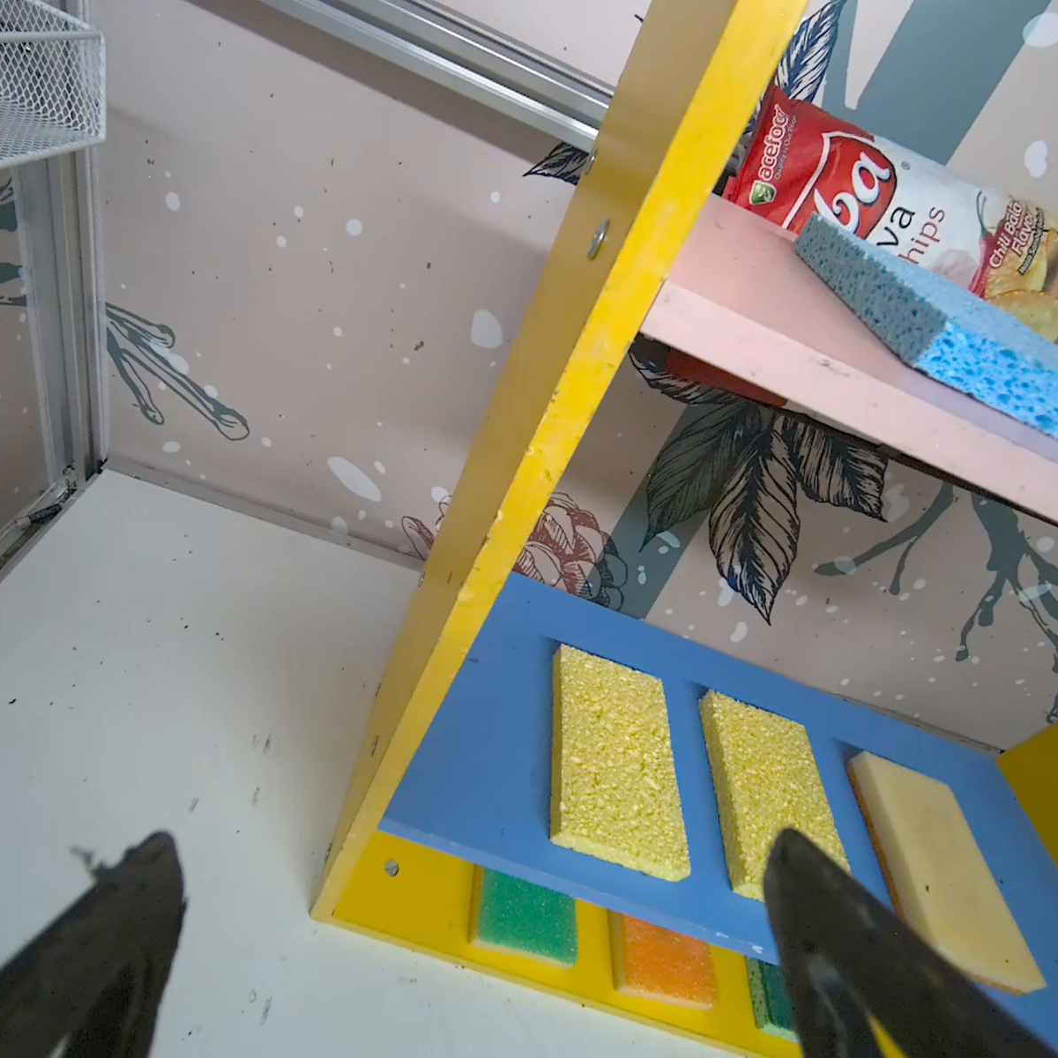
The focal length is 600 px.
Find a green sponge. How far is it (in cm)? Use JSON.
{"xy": [523, 916], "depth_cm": 39.6}
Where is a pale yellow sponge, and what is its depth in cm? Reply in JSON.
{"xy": [617, 817], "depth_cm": 32.4}
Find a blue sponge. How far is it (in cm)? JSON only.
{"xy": [952, 336], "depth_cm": 15.4}
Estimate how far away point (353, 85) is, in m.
0.43
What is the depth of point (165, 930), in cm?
9.0
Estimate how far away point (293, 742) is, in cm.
45.8
